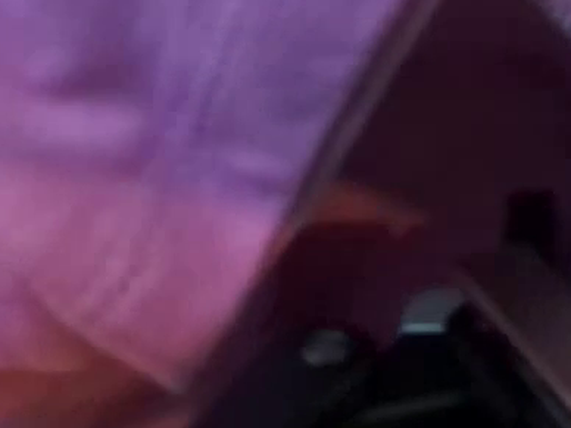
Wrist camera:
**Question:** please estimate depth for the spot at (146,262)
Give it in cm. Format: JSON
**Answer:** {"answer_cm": 12.0}

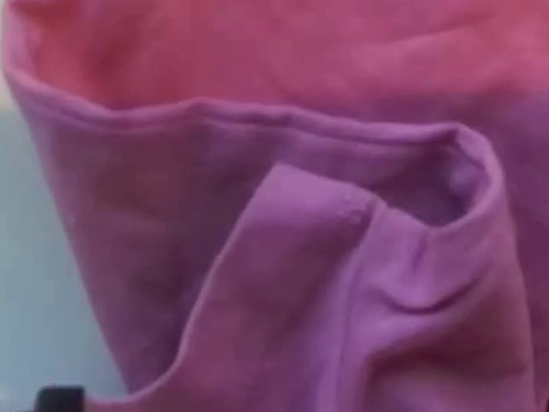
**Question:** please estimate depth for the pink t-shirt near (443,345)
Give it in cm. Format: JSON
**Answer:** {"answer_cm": 17.0}

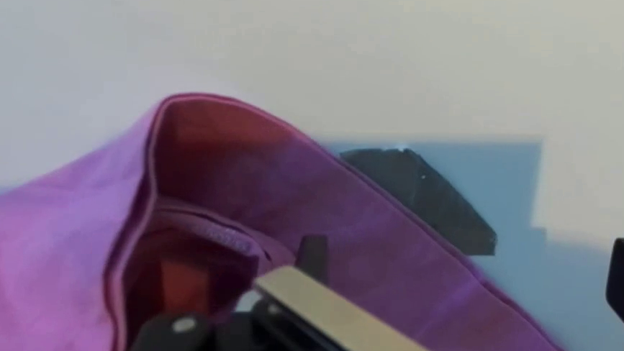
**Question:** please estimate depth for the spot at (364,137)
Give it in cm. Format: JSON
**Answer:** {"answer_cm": 20.2}

